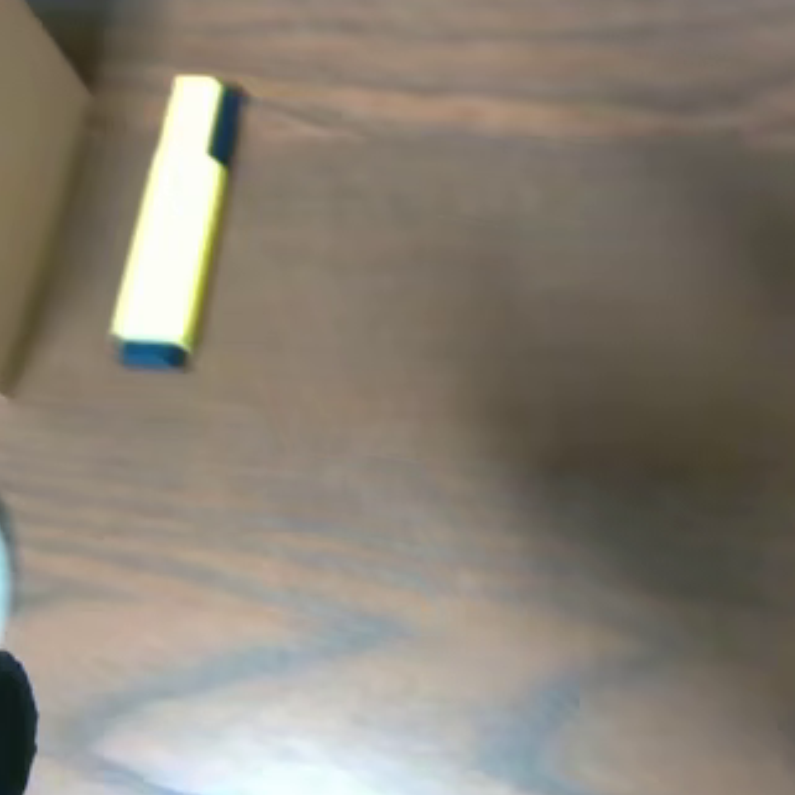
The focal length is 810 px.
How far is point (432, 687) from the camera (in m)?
0.249
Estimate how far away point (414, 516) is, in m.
0.264
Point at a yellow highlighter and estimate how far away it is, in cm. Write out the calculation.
Pixel: (177, 226)
Opposite edges: (145, 366), (209, 79)
Span in the image = √((209 - 145)² + (366 - 79)²) = 294 px
Physical span ≈ 11.4 cm
Distance = focal length · physical span / span in the image = 810 · 11.4 / 294 = 31.4 cm
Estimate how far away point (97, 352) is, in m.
0.295
